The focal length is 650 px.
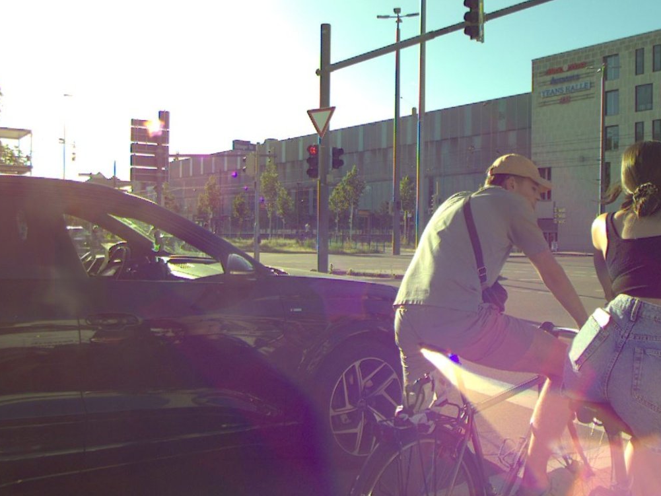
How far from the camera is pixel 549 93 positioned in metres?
73.0

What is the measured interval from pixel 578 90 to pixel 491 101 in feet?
36.9

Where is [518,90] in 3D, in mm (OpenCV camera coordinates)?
(21661, -17659, 76328)

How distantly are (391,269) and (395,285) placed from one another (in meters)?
0.06

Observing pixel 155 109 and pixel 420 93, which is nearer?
pixel 420 93

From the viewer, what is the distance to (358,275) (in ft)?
14.2

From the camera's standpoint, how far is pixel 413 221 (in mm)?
2615

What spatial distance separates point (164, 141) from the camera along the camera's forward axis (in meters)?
32.7

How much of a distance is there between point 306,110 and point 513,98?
216 ft

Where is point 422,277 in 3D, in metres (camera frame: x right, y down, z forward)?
(0.35, 0.11, 2.53)

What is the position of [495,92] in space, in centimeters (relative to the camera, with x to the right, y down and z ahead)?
(1974, -1792, 7869)

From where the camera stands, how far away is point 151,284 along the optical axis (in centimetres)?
406

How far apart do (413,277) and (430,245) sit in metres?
0.14

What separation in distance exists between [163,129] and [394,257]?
31.9m

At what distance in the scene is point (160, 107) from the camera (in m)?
32.6

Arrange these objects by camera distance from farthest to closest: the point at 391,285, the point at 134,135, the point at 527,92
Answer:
the point at 527,92 > the point at 134,135 > the point at 391,285

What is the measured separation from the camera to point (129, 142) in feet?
104

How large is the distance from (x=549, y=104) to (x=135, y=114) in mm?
53998

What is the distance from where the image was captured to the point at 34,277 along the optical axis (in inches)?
123

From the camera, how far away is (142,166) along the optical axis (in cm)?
3218

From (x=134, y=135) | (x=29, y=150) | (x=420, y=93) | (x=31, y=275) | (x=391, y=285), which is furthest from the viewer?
(x=29, y=150)

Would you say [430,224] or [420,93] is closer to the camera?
[430,224]

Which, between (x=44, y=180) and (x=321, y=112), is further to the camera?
(x=321, y=112)
